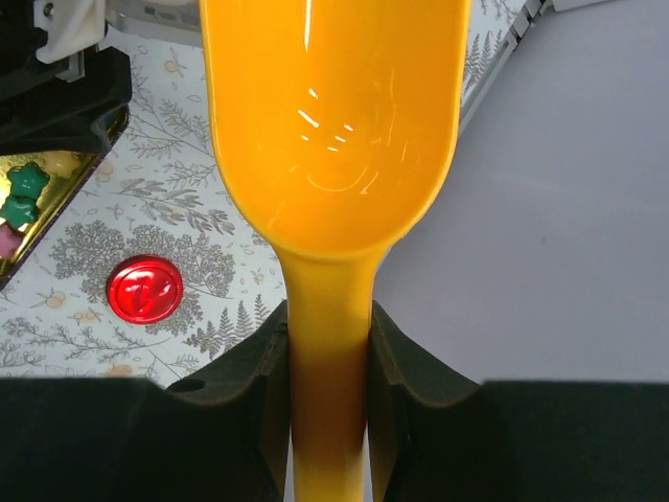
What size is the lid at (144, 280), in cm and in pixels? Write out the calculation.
Actual span ≈ 6.3 cm
Endpoints: (144, 255), (144, 323)
Span in the image = 323 - 255 = 68 px
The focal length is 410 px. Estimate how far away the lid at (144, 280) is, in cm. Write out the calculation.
Depth = focal length × actual span / span in the image = 410 × 6.3 / 68 = 38.0 cm
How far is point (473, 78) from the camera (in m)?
0.490
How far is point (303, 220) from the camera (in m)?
0.101
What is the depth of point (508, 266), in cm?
42.5
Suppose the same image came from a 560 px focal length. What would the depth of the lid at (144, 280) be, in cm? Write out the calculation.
Depth = focal length × actual span / span in the image = 560 × 6.3 / 68 = 51.9 cm
